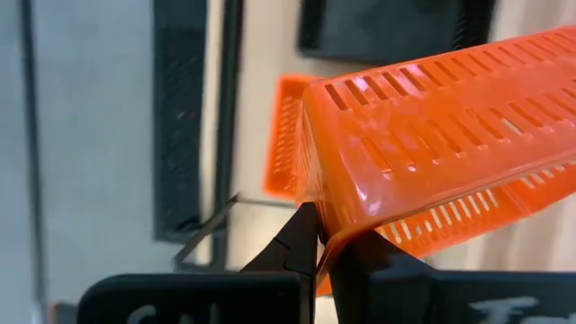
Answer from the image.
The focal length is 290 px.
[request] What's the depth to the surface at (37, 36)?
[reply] 144.3 centimeters
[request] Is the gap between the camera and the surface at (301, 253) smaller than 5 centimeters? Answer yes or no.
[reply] no
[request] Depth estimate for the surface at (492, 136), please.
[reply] 8.6 centimeters
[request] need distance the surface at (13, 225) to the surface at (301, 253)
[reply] 225.9 centimeters
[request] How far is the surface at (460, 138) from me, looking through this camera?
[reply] 8.6 centimeters
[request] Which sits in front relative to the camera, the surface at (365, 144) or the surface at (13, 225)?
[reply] the surface at (365, 144)
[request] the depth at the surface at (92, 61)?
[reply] 140.3 centimeters
